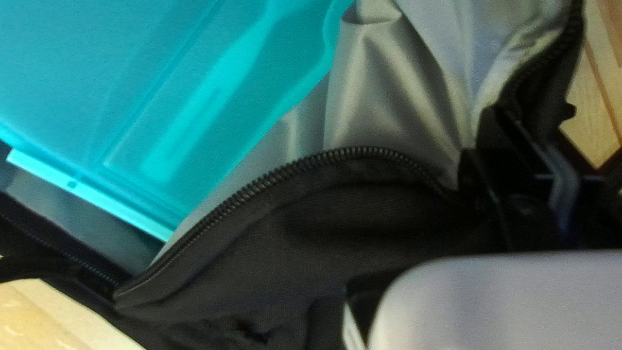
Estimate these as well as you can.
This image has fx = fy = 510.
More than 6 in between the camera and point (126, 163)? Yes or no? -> Yes.
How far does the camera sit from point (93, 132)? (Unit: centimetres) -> 21.2 cm.
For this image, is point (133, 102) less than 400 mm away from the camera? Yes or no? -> Yes.
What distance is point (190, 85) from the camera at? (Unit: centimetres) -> 22.0 cm.
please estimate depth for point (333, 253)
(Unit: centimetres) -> 15.3 cm.
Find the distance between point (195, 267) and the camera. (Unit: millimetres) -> 164 mm.
